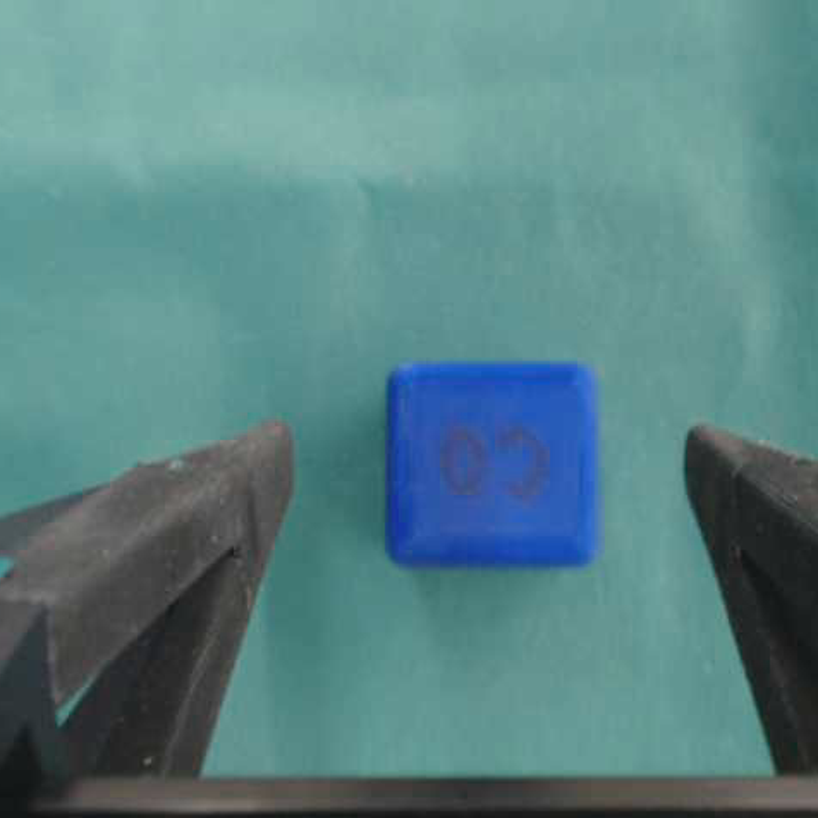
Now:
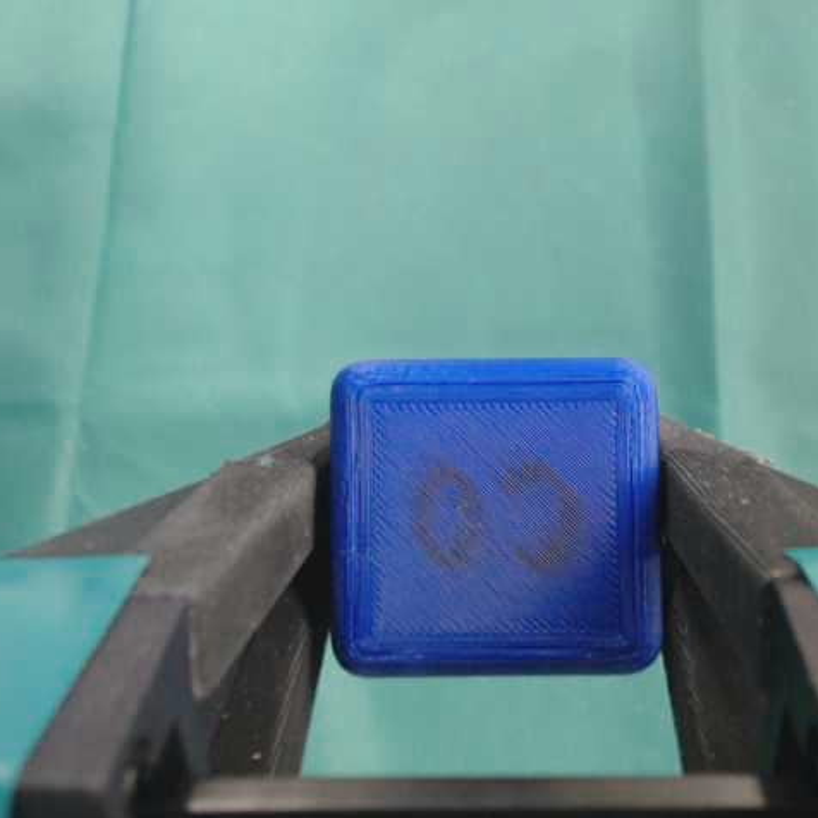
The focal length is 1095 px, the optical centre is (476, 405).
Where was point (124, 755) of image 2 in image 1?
on the gripper
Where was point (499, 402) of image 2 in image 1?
moved
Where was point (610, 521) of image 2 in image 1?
moved
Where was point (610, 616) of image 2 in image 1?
moved
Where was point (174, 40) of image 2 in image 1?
out of view
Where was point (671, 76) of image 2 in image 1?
out of view
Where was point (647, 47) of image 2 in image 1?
out of view
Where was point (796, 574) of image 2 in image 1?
on the gripper
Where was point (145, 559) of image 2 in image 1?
on the gripper
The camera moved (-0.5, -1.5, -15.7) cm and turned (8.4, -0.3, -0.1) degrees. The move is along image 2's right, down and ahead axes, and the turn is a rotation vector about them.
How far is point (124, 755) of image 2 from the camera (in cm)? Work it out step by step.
In image 1: it moves with the camera, so can't triangulate
Estimated depth ≈ 8.7 cm
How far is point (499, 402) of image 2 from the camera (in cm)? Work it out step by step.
In image 1: it moved, so can't triangulate
Estimated depth ≈ 14.2 cm
